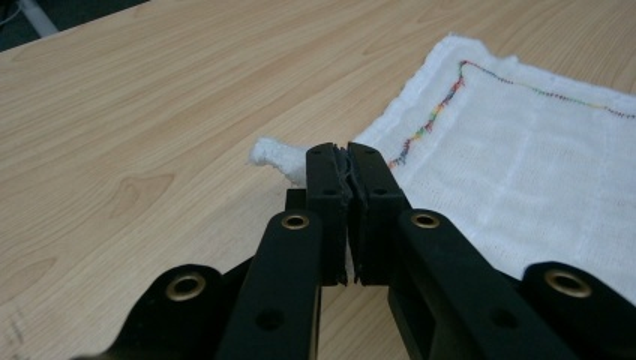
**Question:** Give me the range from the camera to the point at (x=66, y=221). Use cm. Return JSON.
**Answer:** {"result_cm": 16.5}

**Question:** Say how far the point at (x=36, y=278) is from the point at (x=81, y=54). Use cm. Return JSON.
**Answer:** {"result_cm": 17.6}

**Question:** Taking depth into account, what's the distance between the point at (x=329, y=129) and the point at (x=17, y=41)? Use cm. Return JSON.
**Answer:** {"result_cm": 170.0}

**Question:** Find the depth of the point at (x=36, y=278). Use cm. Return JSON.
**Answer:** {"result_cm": 14.8}

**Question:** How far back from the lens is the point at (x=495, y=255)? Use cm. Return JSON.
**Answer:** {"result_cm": 16.8}

